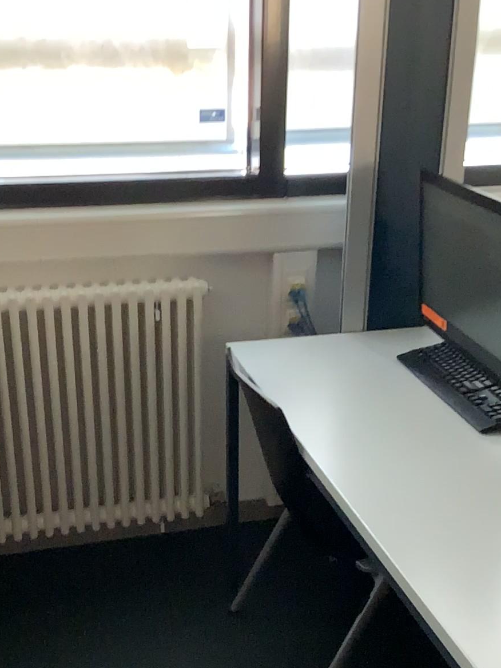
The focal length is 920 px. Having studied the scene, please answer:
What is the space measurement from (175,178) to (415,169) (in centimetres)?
71

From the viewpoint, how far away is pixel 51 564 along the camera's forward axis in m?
2.68

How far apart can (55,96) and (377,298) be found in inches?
41.9

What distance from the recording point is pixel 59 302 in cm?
248

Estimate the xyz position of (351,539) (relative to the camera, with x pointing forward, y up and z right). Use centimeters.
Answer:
(162, -36, 18)

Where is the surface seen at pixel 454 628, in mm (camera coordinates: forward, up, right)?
(1294, -419, 290)

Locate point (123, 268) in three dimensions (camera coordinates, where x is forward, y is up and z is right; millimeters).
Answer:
(2596, 185, -359)

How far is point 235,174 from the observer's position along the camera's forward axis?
2798mm

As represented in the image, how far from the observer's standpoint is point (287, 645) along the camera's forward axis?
2376 millimetres

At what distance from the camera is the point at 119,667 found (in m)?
2.27

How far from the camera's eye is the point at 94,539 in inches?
109

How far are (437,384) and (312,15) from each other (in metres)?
1.34

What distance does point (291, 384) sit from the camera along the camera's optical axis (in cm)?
217

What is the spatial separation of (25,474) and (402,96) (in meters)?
1.47

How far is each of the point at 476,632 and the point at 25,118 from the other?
6.29 feet

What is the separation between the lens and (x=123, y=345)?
2596 millimetres

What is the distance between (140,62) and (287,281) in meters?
0.74

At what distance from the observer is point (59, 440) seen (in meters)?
2.62
